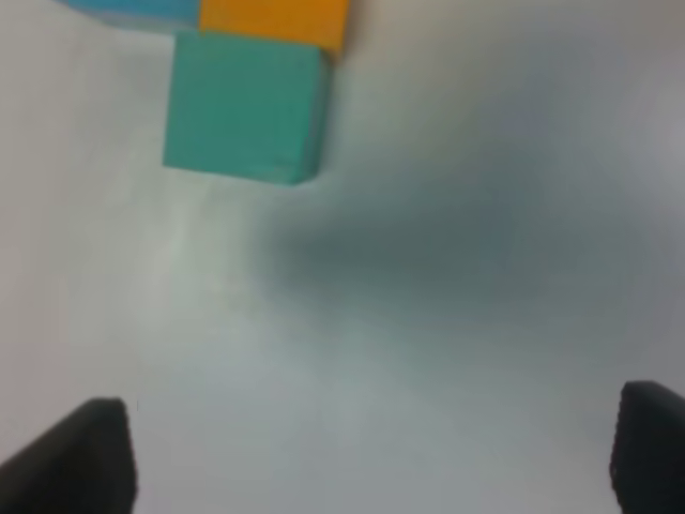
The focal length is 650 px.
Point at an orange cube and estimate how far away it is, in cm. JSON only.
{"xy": [272, 23], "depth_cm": 17.5}
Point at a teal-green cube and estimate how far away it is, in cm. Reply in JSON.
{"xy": [244, 105], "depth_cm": 17.8}
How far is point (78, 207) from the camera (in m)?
0.222
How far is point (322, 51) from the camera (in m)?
0.182
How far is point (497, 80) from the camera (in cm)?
21.4
